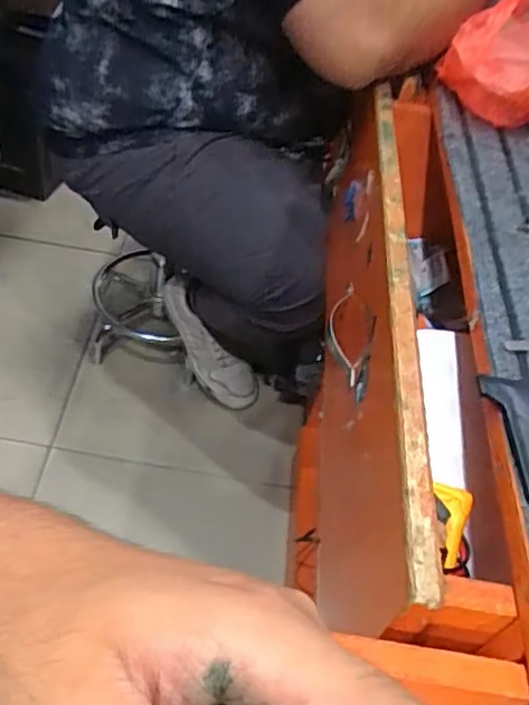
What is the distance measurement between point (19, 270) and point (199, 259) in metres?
0.825

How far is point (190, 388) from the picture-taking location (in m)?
1.376

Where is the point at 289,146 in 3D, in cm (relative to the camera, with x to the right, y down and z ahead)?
(3.3, -30.1, 98.1)

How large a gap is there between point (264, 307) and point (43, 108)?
446 mm

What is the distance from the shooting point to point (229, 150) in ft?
2.969

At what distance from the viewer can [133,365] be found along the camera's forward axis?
4.606 ft

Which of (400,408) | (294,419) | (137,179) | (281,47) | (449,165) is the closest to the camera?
(400,408)

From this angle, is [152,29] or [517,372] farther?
[152,29]

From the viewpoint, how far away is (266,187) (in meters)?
0.894

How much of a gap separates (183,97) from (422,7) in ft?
1.107

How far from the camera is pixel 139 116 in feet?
2.950

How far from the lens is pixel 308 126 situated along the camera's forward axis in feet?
3.150

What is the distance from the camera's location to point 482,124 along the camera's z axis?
2.267 feet

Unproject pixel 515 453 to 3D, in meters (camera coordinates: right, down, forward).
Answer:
(0.145, 0.060, 0.386)

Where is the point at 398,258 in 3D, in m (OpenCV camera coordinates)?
(0.100, -0.070, 0.506)

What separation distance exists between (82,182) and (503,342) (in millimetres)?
763

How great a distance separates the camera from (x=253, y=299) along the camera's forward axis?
0.905 meters

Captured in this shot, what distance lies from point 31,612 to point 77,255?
159.6 cm

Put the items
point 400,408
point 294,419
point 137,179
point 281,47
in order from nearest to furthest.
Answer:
point 400,408
point 281,47
point 137,179
point 294,419

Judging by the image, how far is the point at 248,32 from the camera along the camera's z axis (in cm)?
84.9

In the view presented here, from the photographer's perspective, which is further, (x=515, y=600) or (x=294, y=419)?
(x=294, y=419)

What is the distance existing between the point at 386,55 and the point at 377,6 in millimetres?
54

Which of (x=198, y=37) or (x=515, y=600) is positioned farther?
(x=198, y=37)
